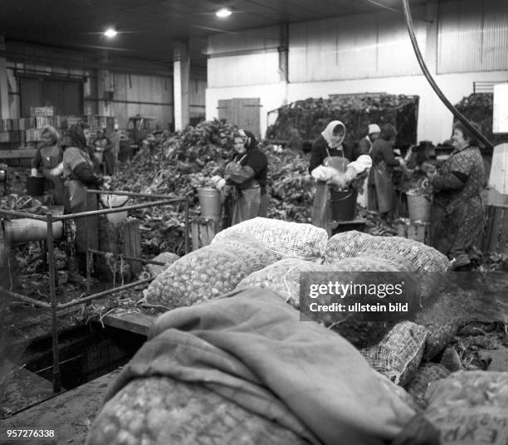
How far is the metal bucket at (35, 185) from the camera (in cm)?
785.9
